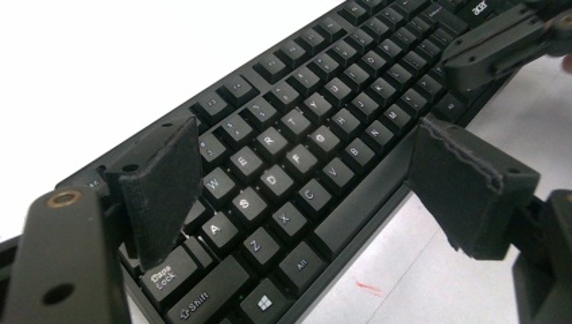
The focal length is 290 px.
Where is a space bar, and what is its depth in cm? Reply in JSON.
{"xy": [335, 232], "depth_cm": 14.7}
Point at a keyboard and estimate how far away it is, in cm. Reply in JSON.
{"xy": [308, 116], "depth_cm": 17.8}
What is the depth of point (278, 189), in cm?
15.2
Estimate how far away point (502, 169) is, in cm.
7.1
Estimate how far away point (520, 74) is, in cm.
23.5
